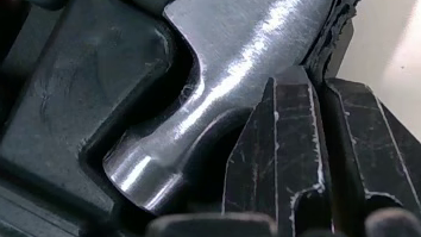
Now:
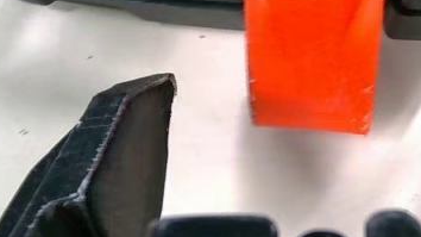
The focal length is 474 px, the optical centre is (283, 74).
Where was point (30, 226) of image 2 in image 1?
on the gripper
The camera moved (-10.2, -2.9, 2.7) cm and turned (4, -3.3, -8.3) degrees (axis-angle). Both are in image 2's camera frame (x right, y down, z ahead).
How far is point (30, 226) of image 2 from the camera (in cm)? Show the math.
In image 1: it moves with the camera, so can't triangulate
Estimated depth ≈ 5.6 cm
